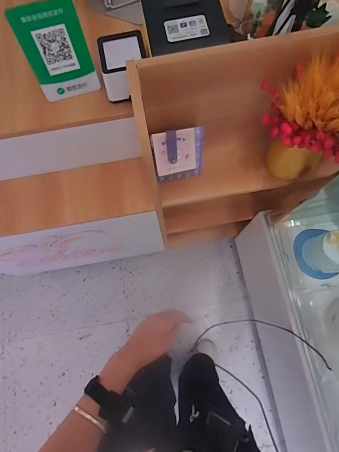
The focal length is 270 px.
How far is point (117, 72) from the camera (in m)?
0.50
